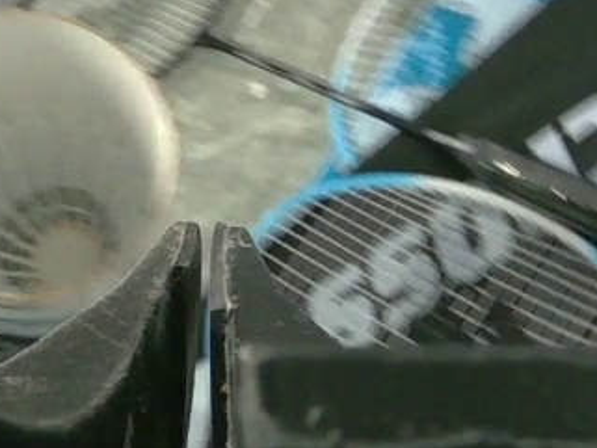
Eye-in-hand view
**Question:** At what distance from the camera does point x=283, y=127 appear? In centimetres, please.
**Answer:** About 57.0 cm.

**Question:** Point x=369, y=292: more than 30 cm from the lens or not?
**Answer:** Yes.

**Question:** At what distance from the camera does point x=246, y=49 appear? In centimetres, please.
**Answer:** About 61.3 cm.

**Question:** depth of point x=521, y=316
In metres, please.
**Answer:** About 0.428 m.

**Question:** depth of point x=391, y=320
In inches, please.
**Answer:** About 18.0 in.

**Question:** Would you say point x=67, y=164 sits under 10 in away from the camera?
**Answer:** Yes.

